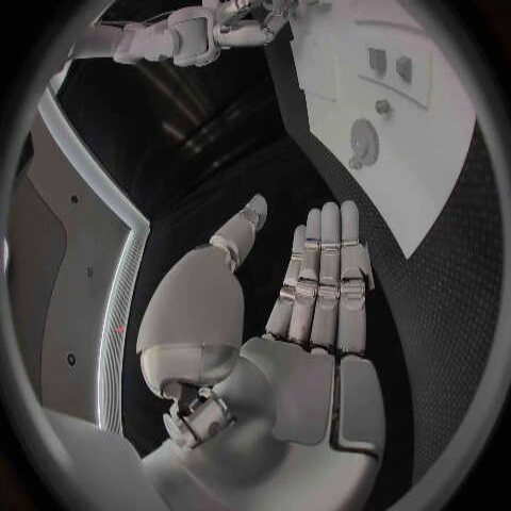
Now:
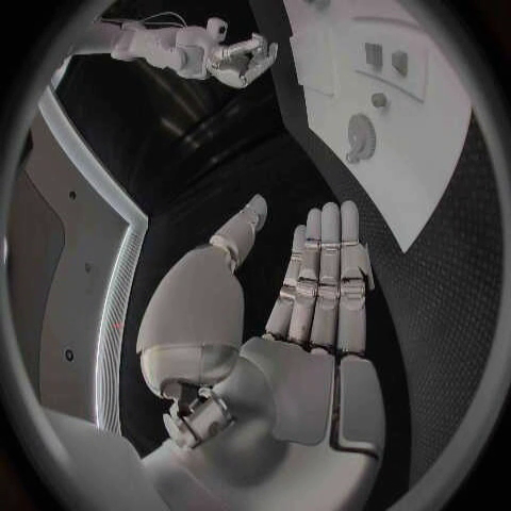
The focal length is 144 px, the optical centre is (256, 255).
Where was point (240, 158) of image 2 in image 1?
[241, 161]
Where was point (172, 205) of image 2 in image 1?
[174, 210]
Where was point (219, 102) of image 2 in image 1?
[220, 106]
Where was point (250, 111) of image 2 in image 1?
[251, 115]
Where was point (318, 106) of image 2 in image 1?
[320, 111]
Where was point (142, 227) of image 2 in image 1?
[143, 231]
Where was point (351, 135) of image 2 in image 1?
[354, 141]
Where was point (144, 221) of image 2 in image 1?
[145, 226]
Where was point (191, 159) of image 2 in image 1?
[192, 163]
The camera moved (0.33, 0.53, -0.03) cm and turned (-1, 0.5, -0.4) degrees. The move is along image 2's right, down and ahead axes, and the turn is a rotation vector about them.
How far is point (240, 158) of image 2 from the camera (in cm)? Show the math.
In image 1: (241, 161)
Lens distortion: too large to triangulate
Estimated depth ≈ 122.9 cm
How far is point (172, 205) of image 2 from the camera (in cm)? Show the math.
In image 1: (174, 210)
Lens distortion: too large to triangulate
Estimated depth ≈ 137.4 cm
